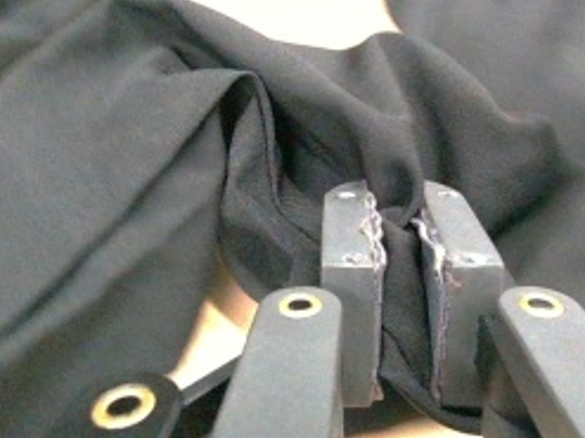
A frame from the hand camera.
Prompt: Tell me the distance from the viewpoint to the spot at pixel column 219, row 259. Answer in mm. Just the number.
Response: 162

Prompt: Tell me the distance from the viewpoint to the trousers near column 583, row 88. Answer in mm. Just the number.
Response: 174

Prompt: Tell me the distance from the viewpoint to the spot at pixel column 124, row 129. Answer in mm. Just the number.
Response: 171

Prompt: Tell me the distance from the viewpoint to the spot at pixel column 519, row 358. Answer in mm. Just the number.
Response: 63

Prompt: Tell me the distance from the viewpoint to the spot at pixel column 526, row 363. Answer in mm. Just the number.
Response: 61

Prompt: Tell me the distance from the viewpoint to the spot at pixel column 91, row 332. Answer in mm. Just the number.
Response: 143

